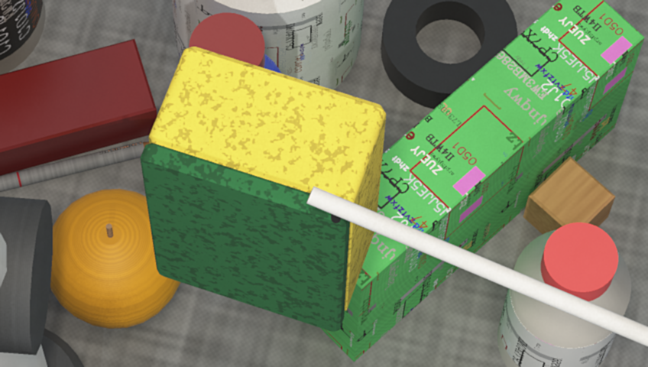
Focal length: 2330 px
- Which lies at the greater depth: the sponge at pixel x=259, y=184 or the cube at pixel x=568, y=199?
- the cube
- How much further away from here is point x=148, y=121 than point x=46, y=241 in centimeters? A rough figure will do. Spell it out.
- twenty-one centimetres
- How far off is point x=580, y=56 from whoever took this picture in centimeters? A rough figure will do. Spell it out.
- ninety-eight centimetres
- From where this photo was taken, how far away is the bottle at pixel x=578, y=274 in centimeters? A rough figure will do. Spell it out.
- ninety-three centimetres
- Point x=300, y=23 — depth in centimeters? A rough figure will do. Spell it out.
- ninety-eight centimetres
- Judging from the image, how far is point x=269, y=343 from the cube at pixel x=568, y=199 in centimeters? A rough figure will do. Spell it out.
- fifteen centimetres
- Camera-to-point x=565, y=267 range in centimeters? A rough figure will do. Spell it out.
- ninety-four centimetres
- i need the depth for point x=594, y=260
Give it in centimeters. A rough figure will do. Spell it out.
- ninety-four centimetres
